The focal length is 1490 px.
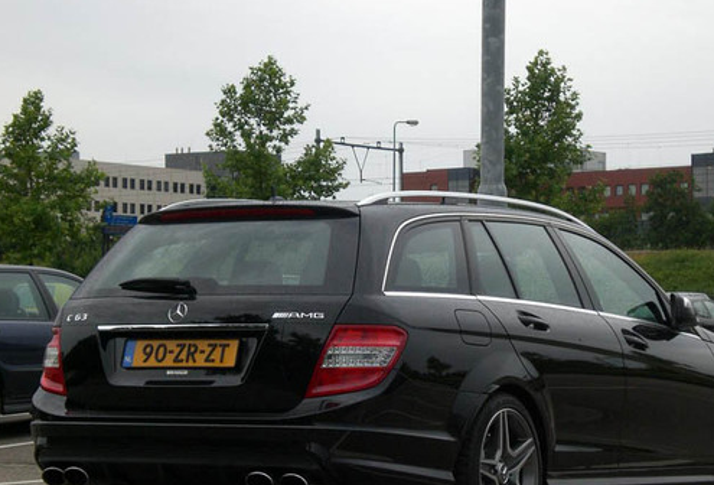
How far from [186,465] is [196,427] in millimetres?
153

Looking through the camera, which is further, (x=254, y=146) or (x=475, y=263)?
(x=254, y=146)

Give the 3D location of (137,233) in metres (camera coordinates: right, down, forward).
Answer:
(-1.00, -0.04, 6.78)

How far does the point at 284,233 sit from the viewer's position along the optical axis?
20.8 ft

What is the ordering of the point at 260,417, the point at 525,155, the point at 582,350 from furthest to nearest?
the point at 525,155 → the point at 582,350 → the point at 260,417

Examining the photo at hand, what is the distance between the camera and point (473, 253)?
6742 millimetres

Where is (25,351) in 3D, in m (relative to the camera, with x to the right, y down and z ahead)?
(-3.09, 1.01, 13.91)

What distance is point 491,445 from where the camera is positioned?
248 inches

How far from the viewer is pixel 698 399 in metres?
7.90

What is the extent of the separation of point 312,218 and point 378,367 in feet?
2.70

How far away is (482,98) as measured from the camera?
1296 centimetres

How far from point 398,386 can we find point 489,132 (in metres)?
7.32

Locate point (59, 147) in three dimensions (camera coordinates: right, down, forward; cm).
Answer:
(-1100, -350, 5519)

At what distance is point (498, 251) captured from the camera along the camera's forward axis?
6.92m

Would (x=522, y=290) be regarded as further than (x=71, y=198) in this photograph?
No

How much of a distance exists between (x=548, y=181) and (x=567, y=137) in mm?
1655

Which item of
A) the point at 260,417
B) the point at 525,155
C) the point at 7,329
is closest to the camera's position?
the point at 260,417

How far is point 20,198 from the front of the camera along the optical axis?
54.5 m

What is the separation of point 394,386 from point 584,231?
221cm

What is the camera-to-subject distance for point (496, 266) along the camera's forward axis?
683 centimetres

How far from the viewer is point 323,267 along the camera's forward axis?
614 cm

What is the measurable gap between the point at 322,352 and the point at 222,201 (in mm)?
1001

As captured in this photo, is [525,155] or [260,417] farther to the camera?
[525,155]
